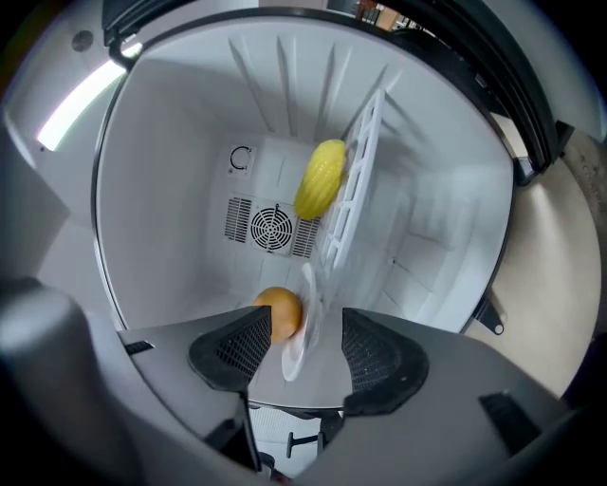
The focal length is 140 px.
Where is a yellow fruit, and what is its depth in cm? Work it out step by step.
Location: (319, 186)
Edges: (305, 173), (339, 186)
Span in pixels = sqrt((339 - 305)**2 + (186 - 173)**2) = 36 px
Physical span ~ 3.8 cm
Depth = focal length * physical span / span in pixels = 140 * 3.8 / 36 = 14.8 cm
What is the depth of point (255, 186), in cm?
24.4
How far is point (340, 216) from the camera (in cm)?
12.9
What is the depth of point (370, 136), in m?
0.090
